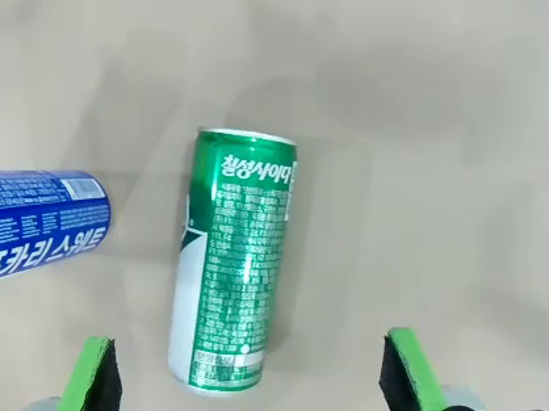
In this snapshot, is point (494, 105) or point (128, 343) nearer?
point (494, 105)

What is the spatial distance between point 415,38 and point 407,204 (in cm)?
9.2

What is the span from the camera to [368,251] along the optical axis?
25.8 cm

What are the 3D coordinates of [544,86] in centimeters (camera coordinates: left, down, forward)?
(-15.6, -6.9, 23.9)

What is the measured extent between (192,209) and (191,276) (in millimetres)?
32

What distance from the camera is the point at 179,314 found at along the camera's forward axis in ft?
0.750

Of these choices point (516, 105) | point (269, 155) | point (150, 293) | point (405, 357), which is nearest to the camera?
point (405, 357)

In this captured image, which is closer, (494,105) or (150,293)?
(494,105)

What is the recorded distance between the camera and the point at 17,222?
184mm

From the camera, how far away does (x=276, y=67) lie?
258 millimetres

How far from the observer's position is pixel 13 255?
18.4 centimetres

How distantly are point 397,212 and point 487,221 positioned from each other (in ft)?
0.174

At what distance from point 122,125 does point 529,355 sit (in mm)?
282

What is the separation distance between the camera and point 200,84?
10.39 inches

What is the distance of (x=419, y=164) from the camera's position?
25.2 cm

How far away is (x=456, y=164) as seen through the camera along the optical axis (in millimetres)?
249

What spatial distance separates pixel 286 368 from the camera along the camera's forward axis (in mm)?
268

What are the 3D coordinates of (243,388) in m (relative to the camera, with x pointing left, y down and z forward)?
(0.015, 0.092, 0.229)

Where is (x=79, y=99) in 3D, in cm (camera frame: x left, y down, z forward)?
(12.1, -6.7, 27.4)

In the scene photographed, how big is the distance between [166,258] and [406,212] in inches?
5.49

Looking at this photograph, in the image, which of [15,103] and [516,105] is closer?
[516,105]

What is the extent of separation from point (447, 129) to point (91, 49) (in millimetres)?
217

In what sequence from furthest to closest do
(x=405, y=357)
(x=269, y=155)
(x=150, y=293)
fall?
(x=150, y=293)
(x=269, y=155)
(x=405, y=357)
